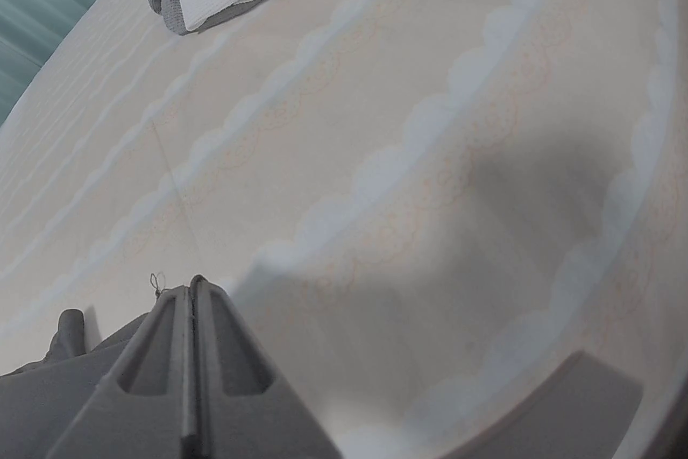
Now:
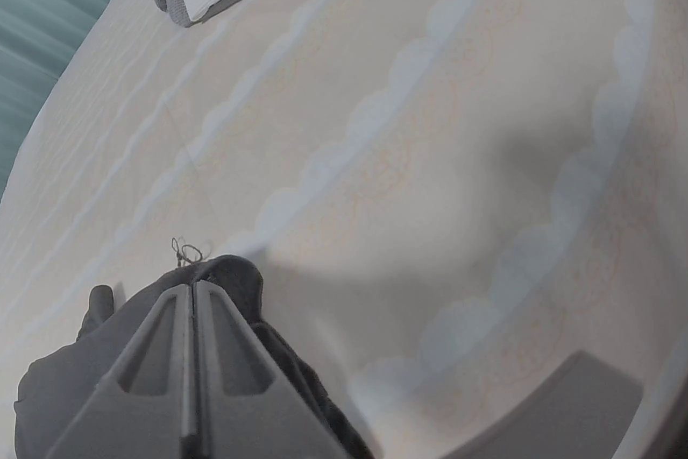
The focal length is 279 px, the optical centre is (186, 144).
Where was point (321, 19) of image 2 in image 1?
[332, 52]
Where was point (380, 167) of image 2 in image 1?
[385, 232]
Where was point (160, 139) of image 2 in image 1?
[144, 157]
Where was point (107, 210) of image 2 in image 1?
[81, 225]
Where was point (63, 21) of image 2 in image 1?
[51, 8]
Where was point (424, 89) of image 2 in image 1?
[439, 152]
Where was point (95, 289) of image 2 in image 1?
[65, 313]
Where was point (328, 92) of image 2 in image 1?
[335, 138]
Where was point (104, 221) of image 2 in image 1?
[78, 236]
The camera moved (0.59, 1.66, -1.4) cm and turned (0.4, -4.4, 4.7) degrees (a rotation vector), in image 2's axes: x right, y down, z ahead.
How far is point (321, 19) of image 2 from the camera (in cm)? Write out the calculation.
In image 1: (332, 52)
Lens distortion: too large to triangulate
Estimated depth ≈ 14.0 cm
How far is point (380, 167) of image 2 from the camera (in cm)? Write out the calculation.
In image 1: (385, 232)
Lens distortion: too large to triangulate
Estimated depth ≈ 9.0 cm
